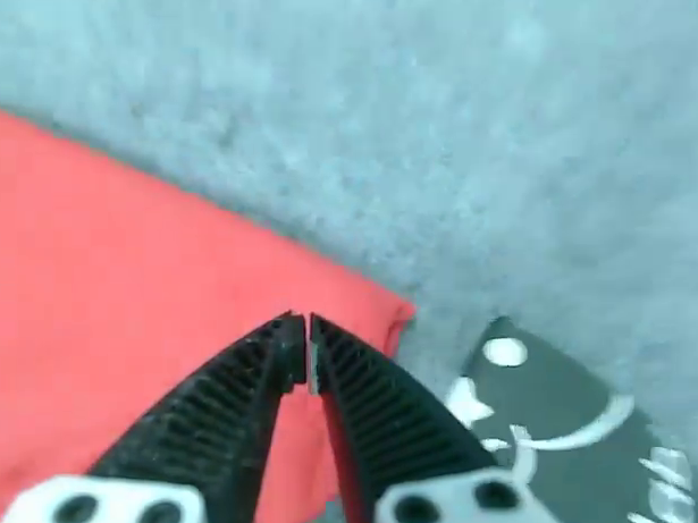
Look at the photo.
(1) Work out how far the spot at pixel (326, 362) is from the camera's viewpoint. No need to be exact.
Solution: 5 inches.
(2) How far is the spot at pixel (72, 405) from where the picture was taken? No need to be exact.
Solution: 7 inches.
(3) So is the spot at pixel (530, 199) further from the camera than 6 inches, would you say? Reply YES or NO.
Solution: YES.
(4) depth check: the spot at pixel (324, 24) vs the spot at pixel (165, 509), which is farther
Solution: The spot at pixel (324, 24).
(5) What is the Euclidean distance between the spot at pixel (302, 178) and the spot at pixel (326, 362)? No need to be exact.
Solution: 4 inches.
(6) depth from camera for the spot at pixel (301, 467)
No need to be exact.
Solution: 8 inches.
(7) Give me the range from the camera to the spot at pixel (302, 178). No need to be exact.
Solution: 7 inches.
